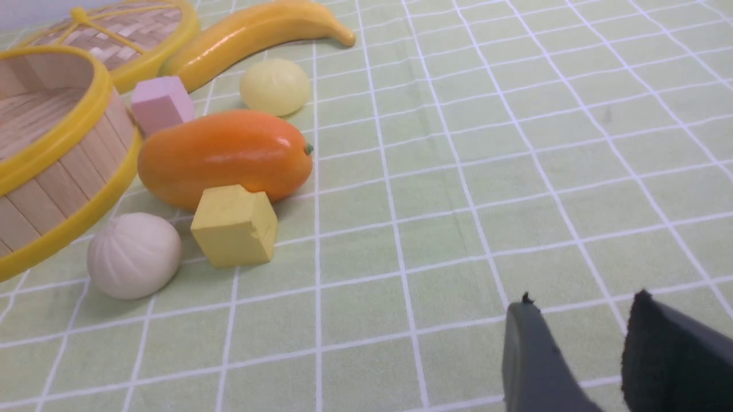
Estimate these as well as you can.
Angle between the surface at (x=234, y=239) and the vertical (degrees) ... 4°
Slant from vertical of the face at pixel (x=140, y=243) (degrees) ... 52°
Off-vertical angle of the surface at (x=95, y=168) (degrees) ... 1°
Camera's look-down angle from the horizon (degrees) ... 43°
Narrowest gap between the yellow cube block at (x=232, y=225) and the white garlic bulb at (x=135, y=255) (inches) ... 0.6 inches
